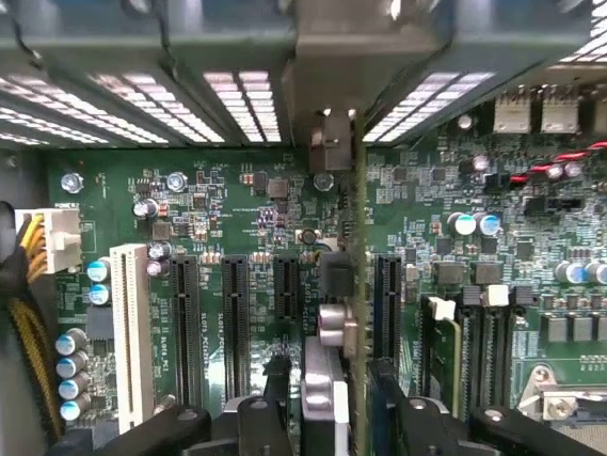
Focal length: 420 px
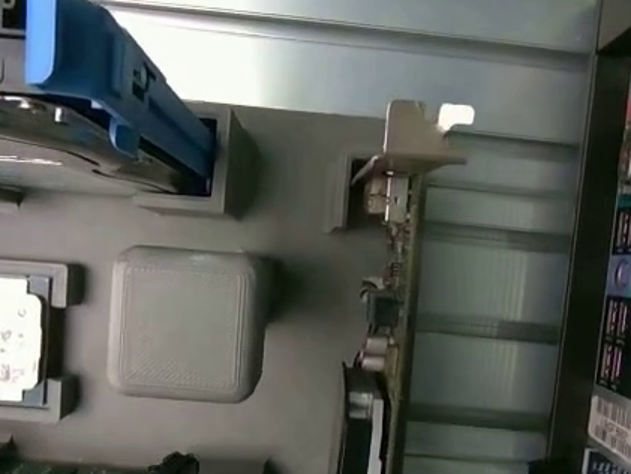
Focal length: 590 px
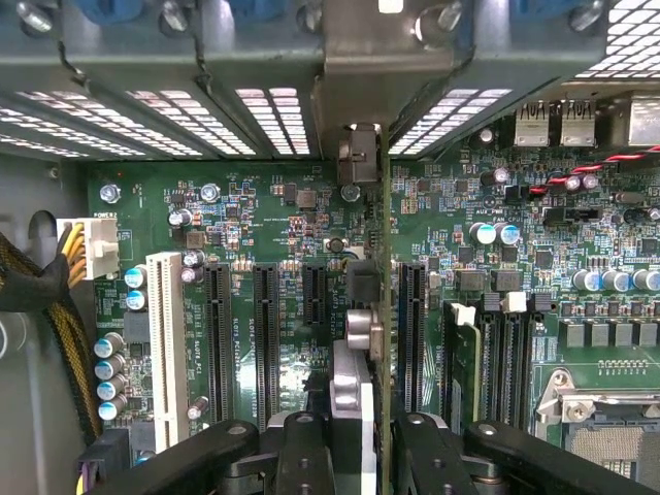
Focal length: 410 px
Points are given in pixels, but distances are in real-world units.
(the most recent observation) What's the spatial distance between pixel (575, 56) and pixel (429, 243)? approximately 11.5 cm
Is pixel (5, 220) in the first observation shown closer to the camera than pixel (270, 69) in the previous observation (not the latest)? yes
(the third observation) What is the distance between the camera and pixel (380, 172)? approximately 10.5 cm
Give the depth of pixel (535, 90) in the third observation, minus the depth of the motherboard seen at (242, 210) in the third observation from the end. -9.3 cm
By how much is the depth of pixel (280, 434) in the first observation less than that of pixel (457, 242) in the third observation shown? 8.1 cm
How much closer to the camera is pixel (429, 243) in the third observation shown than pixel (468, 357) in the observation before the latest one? 8.1 cm
